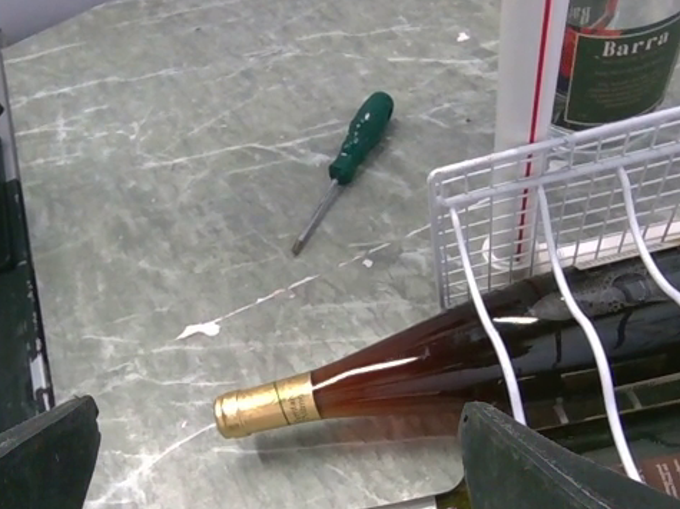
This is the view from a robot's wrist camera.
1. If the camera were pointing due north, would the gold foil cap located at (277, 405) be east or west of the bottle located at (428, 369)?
west
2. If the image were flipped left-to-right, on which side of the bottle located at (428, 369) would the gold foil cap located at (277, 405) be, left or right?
right
